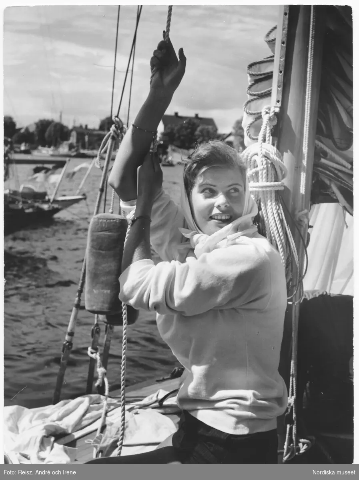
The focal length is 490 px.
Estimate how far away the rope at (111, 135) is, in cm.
318.2
